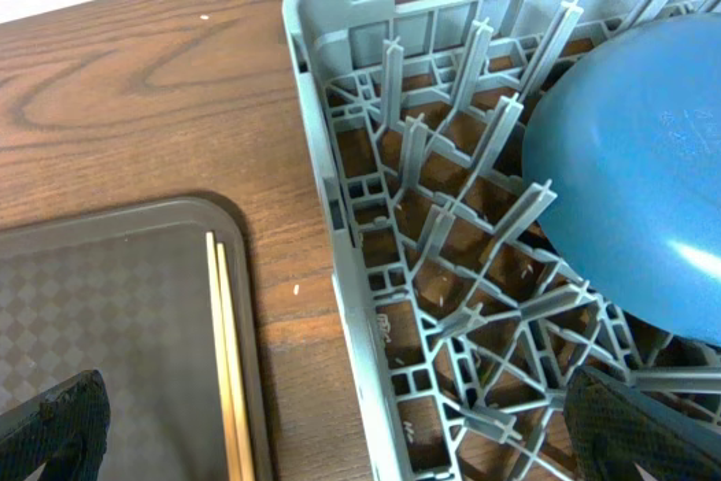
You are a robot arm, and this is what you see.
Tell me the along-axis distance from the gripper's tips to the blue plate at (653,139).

0.151 meters

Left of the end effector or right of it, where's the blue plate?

right

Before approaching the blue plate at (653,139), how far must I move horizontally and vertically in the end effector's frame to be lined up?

0.155 meters to the right / 0.028 meters up

